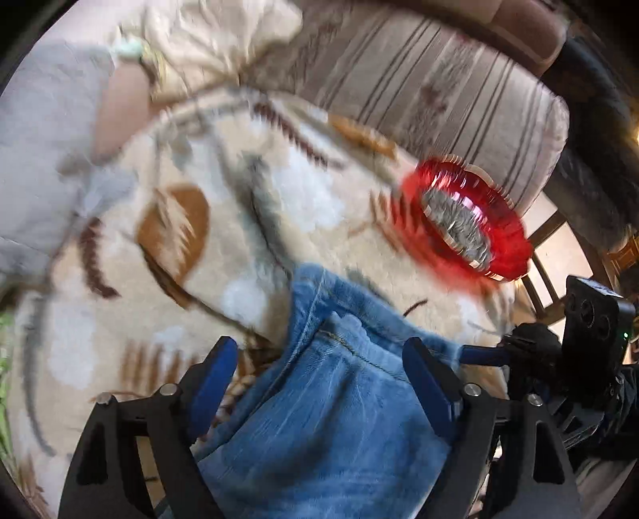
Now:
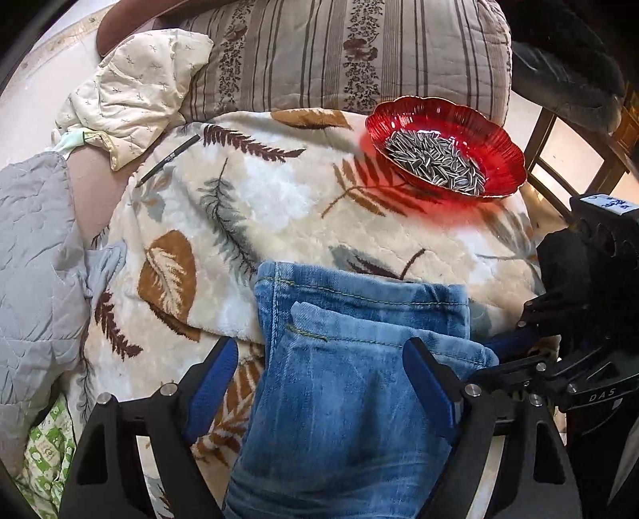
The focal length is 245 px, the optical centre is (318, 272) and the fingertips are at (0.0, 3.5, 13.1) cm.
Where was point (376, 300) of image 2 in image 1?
[394, 334]
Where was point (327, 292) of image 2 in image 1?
[358, 312]
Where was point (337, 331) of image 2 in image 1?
[360, 348]
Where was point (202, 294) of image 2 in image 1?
[209, 264]
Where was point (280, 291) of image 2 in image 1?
[320, 297]
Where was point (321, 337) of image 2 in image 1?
[352, 350]
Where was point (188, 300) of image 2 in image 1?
[191, 263]
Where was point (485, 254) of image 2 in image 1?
[474, 322]
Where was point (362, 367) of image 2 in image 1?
[363, 386]
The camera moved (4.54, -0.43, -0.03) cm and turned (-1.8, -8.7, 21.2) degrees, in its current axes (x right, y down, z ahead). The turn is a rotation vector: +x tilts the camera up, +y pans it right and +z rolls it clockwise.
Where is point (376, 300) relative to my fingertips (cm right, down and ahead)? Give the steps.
Match in image 1: (394, 334)
Lens distortion: small
Corrected for the turn = (394, 334) rotated by (1.8, 8.7, -21.2) degrees = (453, 289)
Disparity in x = 453 − 376 = 77 px
Pixels from centre = 453 − 318 = 135 px
Depth = (focal length × move right − pixels from centre × move ahead) ÷ disparity = (245 × 4.54 − 135 × (-0.03)) ÷ 77 = (1112.3 − (-4.05)) ÷ 77 = 1116.35 ÷ 77 = 14.5 cm
Right of the camera = (x − centre x) × depth ÷ focal length = (376 − 318) × 14.5 ÷ 245 = 3.4 cm
Down from the camera = (y − centre y) × depth ÷ focal length = (300 − 272) × 14.5 ÷ 245 = 1.7 cm
From the fingertips = (right, down, depth) − fingertips = (3.4, 1.7, 14.5) − (0.0, 3.5, 13.1) = (3.4, -1.8, 1.4) cm
Would closing now pinch that exact spot? no
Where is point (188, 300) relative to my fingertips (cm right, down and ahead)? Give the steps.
Match in image 1: (191, 263)
Lens distortion: too large to triangulate
Depth by eye ≈ 20.5 cm
Right of the camera ≈ -12.1 cm
Down from the camera ≈ 2.5 cm
From the fingertips = (right, down, depth) − fingertips = (-12.1, 2.5, 20.5) − (0.0, 3.5, 13.1) = (-12.1, -1.0, 7.4) cm
Would closing now pinch that exact spot? no
